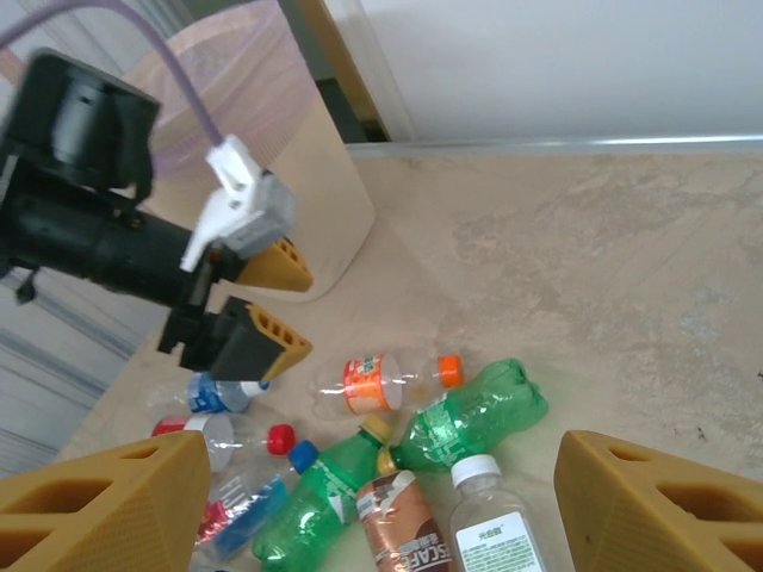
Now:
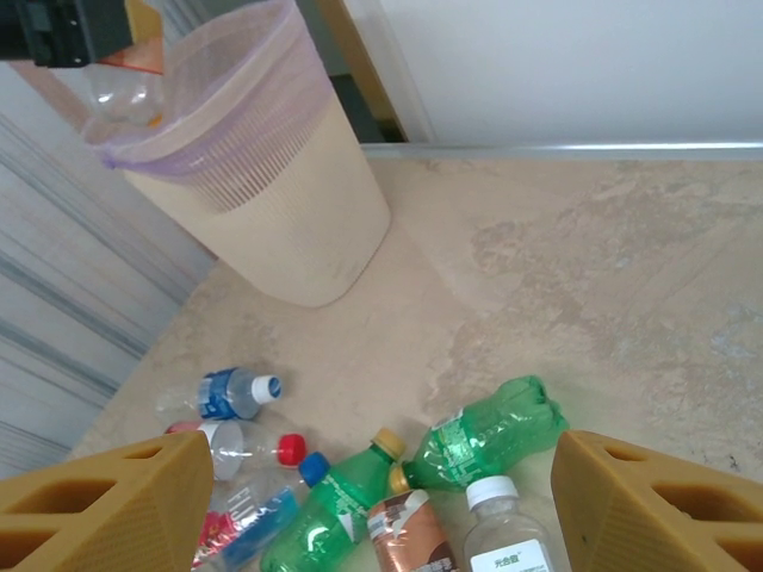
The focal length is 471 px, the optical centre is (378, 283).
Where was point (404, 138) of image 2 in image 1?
[387, 138]
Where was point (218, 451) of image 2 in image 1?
[209, 443]
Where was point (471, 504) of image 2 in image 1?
[456, 482]
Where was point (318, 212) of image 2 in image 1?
[304, 208]
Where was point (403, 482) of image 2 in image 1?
[390, 465]
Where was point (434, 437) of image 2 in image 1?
[419, 420]
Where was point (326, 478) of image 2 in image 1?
[315, 463]
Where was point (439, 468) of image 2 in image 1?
[424, 450]
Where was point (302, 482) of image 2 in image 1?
[292, 469]
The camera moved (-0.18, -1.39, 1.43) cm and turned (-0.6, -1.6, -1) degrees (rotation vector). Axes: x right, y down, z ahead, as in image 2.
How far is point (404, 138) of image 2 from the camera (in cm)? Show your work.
Match in image 1: (387, 138)
Lens distortion: small
Corrected for the turn = (387, 138) rotated by (0.6, 1.6, 1) degrees = (403, 133)
Shift in y = 133 - 138 = -5 px, too small to triangulate
Depth by eye ~ 88.7 cm
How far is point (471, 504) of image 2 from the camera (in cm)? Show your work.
Match in image 1: (456, 482)
Lens distortion: small
Corrected for the turn = (456, 482) rotated by (0.6, 1.6, 1) degrees = (466, 479)
Shift in y = 479 - 504 = -25 px
Pixels from centre = 479 - 283 = 196 px
Depth = (focal length * move down - pixels from centre * move ahead) / shift = (471 * (-1.39) - 196 * 1.43) / (-25) = (-654.69 - 280.28) / (-25) = -934.97 / (-25) = 37.4 cm
